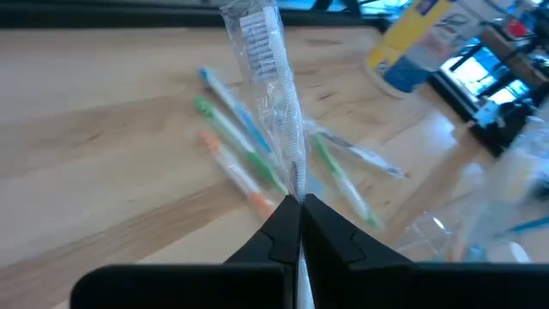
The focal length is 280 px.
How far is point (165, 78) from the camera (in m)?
0.286
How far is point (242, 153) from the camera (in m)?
0.277
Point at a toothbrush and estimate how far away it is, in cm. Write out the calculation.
Position in the image: (346, 187)
Edges: (313, 138), (375, 227)
Size in pixels = sqrt((375 - 313)^2 + (227 - 138)^2) = 108 px
Real size ≈ 12.2 cm
Depth = focal length * real size / size in pixels = 280 * 12.2 / 108 = 31.6 cm
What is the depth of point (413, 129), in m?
0.472
